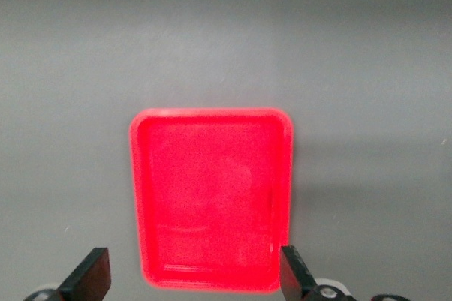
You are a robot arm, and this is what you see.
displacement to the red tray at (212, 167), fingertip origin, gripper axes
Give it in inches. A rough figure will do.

0 in right, 0 in up and 14 in forward

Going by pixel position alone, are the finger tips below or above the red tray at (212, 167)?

below

